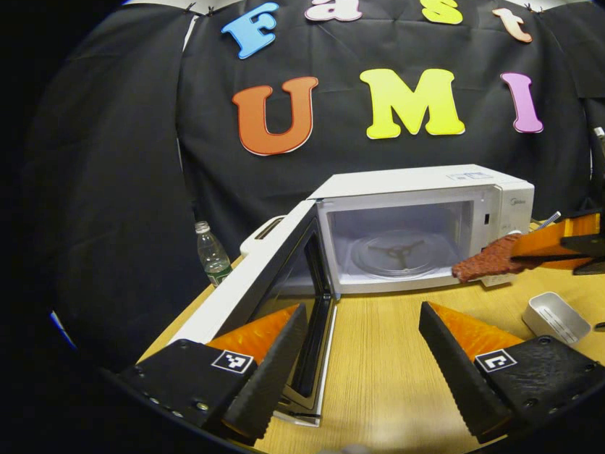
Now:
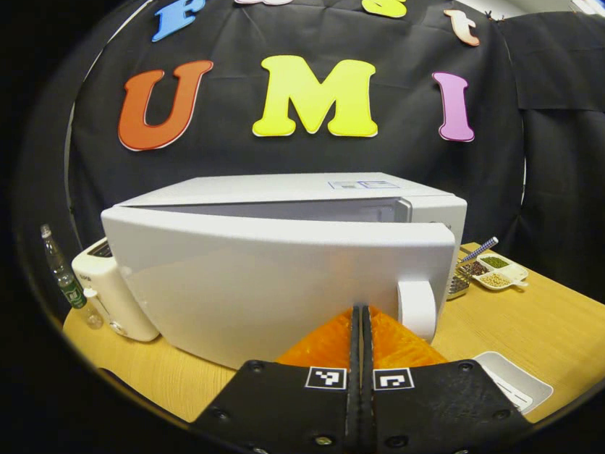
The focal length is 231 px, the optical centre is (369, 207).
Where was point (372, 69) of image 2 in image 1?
[451, 75]
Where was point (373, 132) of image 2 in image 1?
[462, 130]
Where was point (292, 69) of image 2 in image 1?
[387, 81]
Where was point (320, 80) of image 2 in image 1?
[412, 89]
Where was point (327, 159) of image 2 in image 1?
[428, 154]
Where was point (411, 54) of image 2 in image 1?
[478, 58]
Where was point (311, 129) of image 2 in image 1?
[413, 131]
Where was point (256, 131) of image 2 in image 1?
[370, 135]
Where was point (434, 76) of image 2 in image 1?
[502, 77]
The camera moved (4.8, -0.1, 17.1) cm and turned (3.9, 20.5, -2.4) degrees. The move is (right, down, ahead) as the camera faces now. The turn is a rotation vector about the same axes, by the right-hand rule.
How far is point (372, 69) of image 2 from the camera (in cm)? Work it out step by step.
Match in image 1: (451, 75)
Lens distortion: too large to triangulate
Depth ≈ 58.1 cm
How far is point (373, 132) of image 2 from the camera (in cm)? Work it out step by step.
Match in image 1: (462, 130)
Lens distortion: too large to triangulate
Depth ≈ 62.7 cm
